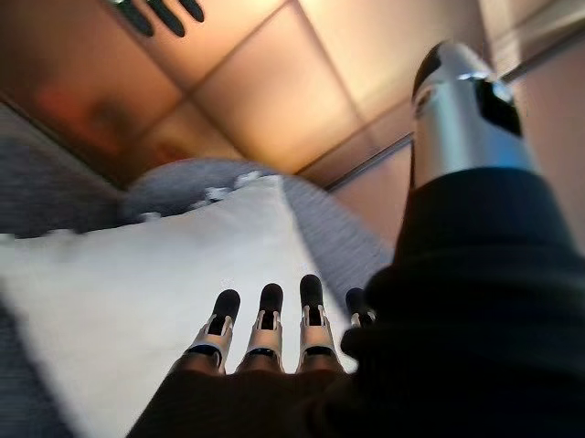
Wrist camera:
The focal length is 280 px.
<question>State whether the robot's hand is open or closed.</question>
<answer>The hand is open, with its fingers extended.</answer>
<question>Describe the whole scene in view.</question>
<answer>A robotic hand with black-tipped, metallic fingers reaches over a pale cushion with tassels along its edge. The cushion rests on grey upholstered seating. Behind it is a wall of glossy, warm-toned panels with blurry reflections.</answer>
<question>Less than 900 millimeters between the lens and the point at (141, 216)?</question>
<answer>Yes.</answer>
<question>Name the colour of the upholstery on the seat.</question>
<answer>Grey</answer>
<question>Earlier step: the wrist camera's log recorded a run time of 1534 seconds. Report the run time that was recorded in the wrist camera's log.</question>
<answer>The recorded run time was 1534 seconds.</answer>
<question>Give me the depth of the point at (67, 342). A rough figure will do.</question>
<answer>248 millimeters.</answer>
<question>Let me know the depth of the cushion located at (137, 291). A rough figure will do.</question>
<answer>274 millimeters.</answer>
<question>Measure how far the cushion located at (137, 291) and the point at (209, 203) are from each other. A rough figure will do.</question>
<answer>220 millimeters.</answer>
